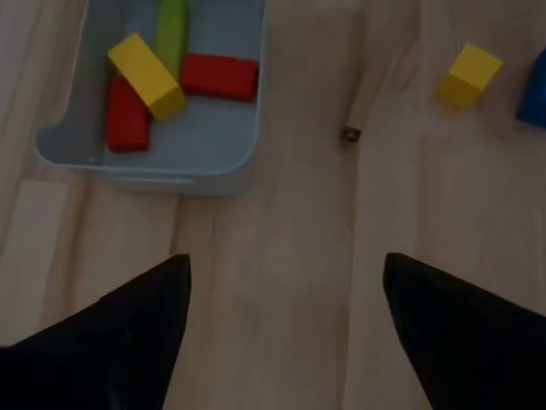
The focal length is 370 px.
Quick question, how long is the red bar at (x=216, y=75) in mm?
around 61mm
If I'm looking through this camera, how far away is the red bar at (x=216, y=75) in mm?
around 295mm
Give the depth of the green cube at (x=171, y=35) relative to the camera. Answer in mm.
around 306mm
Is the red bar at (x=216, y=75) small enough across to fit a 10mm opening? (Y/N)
N
